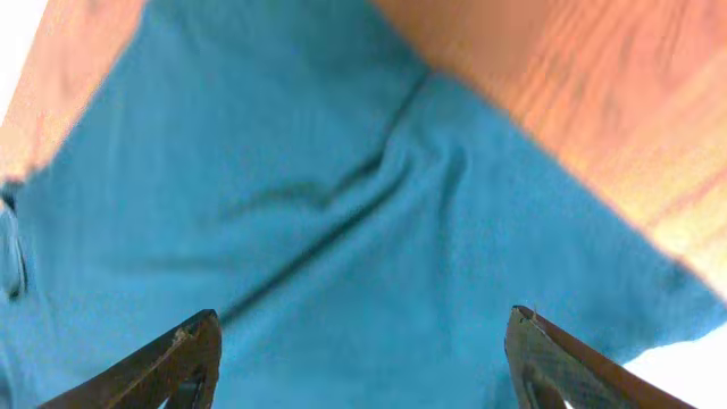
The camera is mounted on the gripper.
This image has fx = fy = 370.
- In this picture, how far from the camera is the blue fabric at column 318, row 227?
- 28.7 centimetres
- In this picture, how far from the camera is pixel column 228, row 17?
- 30.8 centimetres
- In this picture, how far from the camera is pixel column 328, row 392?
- 30.0 centimetres
